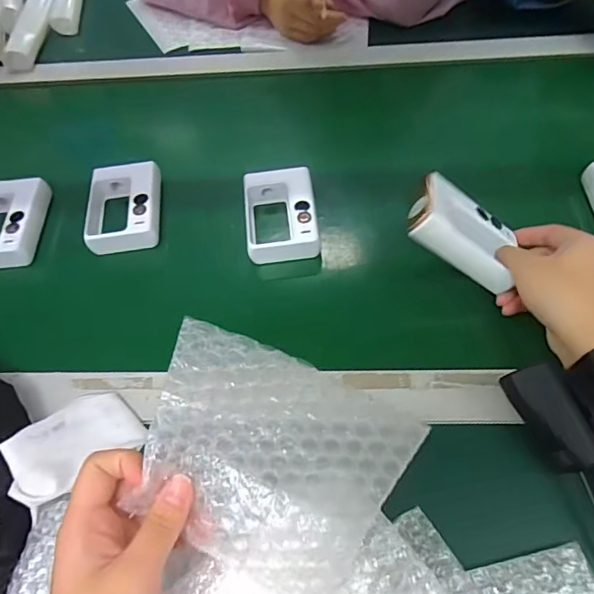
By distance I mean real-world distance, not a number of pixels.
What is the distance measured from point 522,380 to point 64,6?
30.03 inches

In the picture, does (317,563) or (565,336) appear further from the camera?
(565,336)

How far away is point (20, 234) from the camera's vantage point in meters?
0.439

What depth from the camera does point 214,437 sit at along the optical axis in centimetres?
24.8

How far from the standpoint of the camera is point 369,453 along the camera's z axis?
9.17 inches

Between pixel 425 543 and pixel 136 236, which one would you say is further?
pixel 136 236

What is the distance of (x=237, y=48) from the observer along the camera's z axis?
60.8 centimetres

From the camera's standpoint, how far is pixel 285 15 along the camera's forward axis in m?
0.587

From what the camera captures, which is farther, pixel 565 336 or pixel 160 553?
pixel 565 336

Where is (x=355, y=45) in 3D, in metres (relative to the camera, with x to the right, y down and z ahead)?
(0.075, -0.319, 0.601)

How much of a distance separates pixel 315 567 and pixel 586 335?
0.224 meters

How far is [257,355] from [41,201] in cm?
36.3

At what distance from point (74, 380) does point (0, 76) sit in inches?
18.87

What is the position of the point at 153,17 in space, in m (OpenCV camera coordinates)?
(-0.204, -0.395, 0.669)

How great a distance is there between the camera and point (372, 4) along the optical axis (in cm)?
60.3

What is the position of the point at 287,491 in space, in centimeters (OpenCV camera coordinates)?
(-0.5, 10.1, 24.5)

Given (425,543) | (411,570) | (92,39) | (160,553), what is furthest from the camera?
(92,39)

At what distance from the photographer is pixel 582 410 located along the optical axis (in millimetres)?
299

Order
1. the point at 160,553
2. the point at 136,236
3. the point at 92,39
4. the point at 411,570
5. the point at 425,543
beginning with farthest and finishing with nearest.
the point at 92,39 → the point at 136,236 → the point at 425,543 → the point at 411,570 → the point at 160,553

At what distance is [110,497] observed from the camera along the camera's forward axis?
0.808 ft

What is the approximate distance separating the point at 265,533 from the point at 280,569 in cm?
2.0

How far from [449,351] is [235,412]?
0.249 m

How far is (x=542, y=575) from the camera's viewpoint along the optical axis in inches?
10.85
